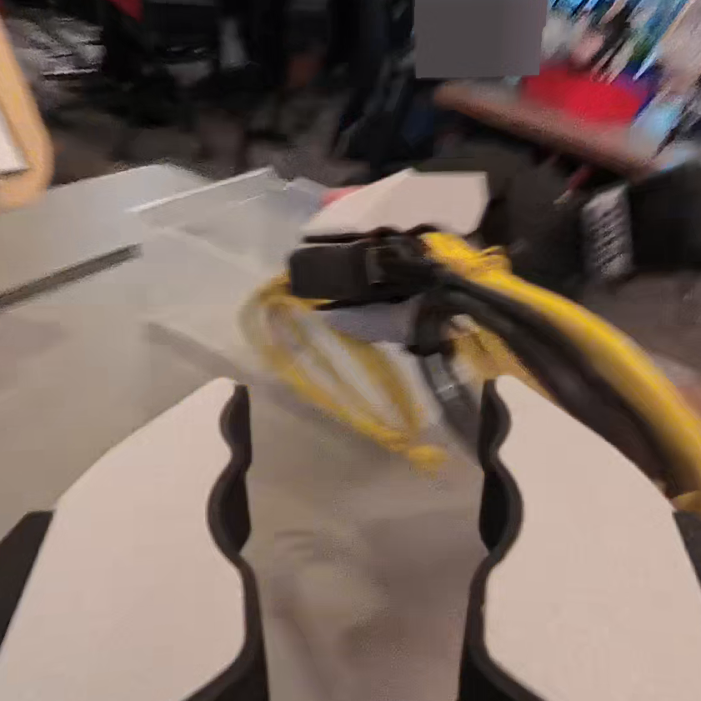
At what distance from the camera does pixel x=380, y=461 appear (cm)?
Around 52.1 cm.
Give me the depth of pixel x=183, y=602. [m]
That's 0.075 m.
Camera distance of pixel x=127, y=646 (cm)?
Approximately 7.0 cm.
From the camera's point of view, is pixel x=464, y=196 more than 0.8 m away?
no
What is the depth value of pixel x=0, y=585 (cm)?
It's roughly 7.9 cm from the lens.
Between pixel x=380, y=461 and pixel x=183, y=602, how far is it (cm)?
About 45.2 cm, straight-line.
